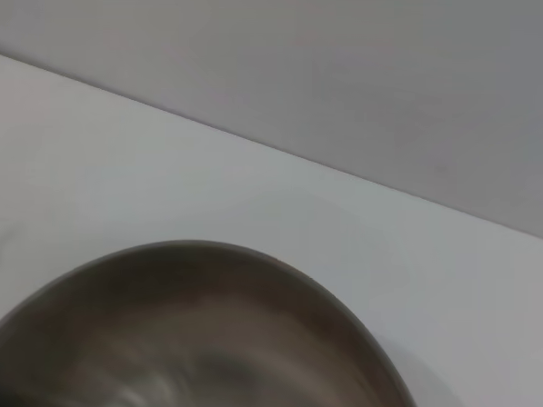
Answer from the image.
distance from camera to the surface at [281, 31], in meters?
0.375
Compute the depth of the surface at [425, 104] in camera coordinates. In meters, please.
0.367
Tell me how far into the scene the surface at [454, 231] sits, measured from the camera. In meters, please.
0.392
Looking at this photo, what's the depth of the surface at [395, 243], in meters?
0.385
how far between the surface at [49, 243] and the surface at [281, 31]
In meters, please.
0.213
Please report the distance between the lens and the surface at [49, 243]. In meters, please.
0.379
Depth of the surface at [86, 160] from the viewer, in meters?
0.435
